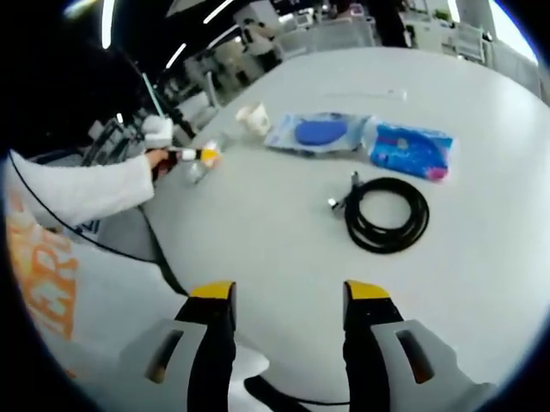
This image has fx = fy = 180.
From the look of it, the blue packet at <411, 148> is 0.222 m from the camera.
Along the optical axis, point <151, 124> is offset behind point <418, 132> by 0.076 m.
The estimated distance from the blue packet at <411, 148> to point <220, 79> is 5.102 m.
The distance from the camera to point <394, 142> minus the distance to point <160, 330> comes out to 0.193 m.
From the lens, point <238, 116> is about 0.377 m away.
The camera is separated from point <166, 207> by 0.462 m.
Looking through the camera, point <220, 79> is about 3.785 m away.
